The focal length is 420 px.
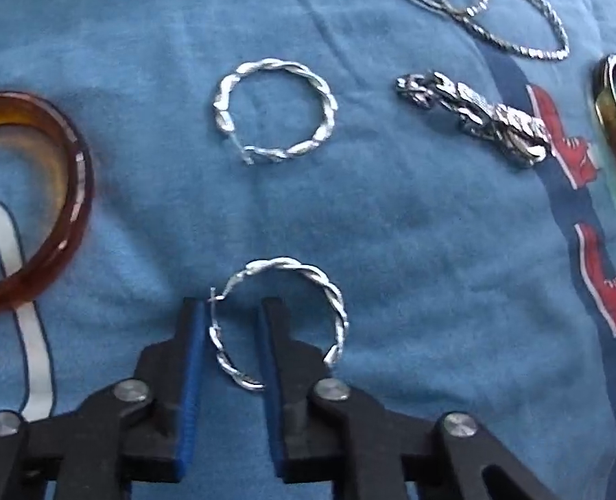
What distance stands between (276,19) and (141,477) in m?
0.151

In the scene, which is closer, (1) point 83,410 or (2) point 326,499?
(1) point 83,410

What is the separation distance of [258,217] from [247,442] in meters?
0.064

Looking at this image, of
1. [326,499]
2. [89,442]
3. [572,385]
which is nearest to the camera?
[89,442]

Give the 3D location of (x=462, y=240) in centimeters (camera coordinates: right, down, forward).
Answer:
(5.0, -0.2, 13.1)

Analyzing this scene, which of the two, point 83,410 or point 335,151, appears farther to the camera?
point 335,151

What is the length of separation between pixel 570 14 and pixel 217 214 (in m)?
0.246

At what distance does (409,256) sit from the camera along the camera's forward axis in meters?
0.126

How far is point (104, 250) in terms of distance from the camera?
0.366ft

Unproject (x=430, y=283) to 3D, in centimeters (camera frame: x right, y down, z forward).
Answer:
(3.8, 1.1, 12.5)

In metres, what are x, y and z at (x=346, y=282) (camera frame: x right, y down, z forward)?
(0.011, 0.009, 0.121)

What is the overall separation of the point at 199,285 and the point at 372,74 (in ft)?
0.310

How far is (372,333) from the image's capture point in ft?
0.389

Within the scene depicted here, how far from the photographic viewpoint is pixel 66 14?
0.127 metres

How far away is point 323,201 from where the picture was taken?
0.412 ft

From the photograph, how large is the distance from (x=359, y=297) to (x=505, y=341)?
0.052 metres

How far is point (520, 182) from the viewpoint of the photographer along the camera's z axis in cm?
14.3

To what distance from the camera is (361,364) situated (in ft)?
0.380

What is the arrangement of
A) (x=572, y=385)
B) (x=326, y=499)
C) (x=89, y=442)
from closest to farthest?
(x=89, y=442) < (x=326, y=499) < (x=572, y=385)

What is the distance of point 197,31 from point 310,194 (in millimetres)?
74

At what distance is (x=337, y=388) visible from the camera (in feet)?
0.280

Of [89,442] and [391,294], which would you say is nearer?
[89,442]

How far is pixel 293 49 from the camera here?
139 mm
